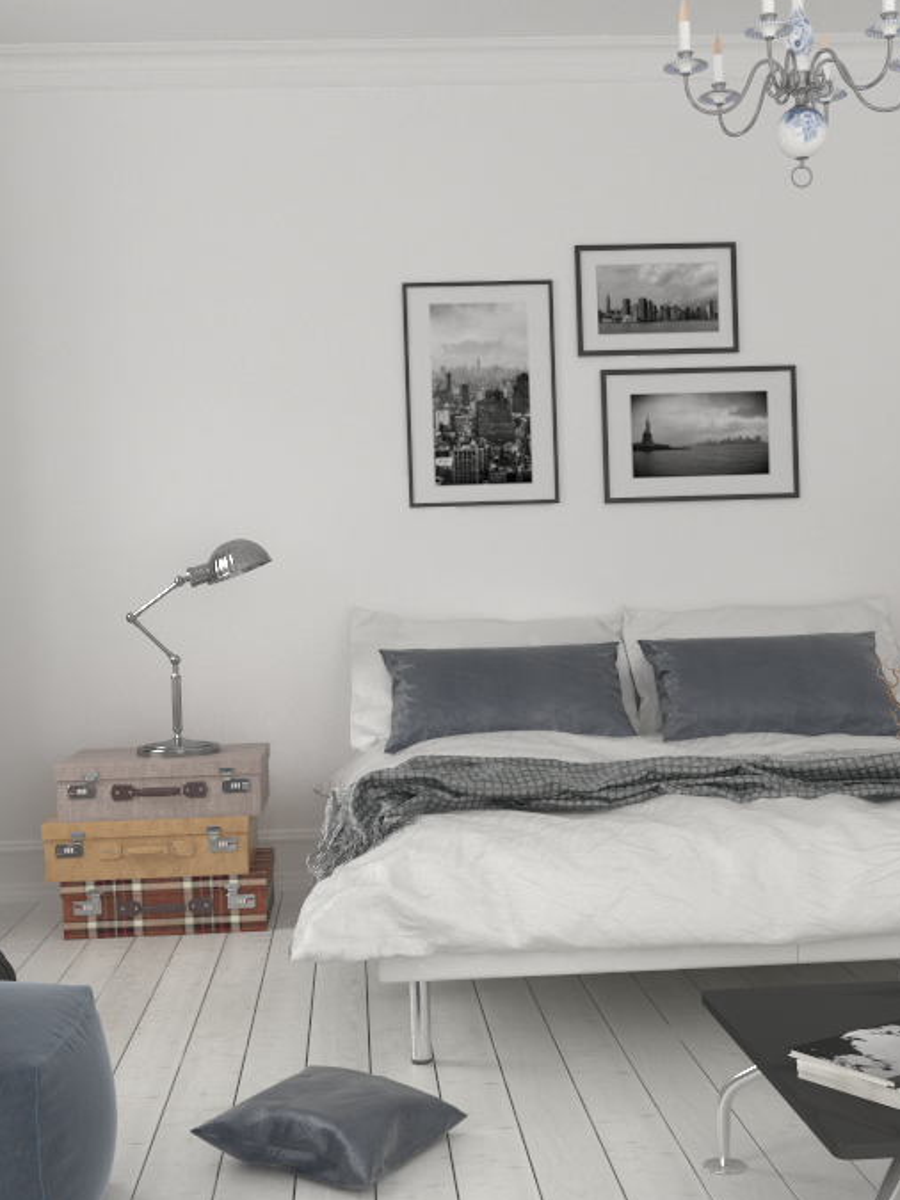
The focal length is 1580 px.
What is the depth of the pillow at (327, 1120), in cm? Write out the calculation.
Edge pixels: (192, 1131), (464, 1113)
Actual size ≈ 51.7 cm
Apparent size = √((464 − 192)² + (1131 − 1113)²) = 273 px
Distance = focal length × actual size ÷ apparent size = 1580 × 51.7 ÷ 273 = 299.2 cm
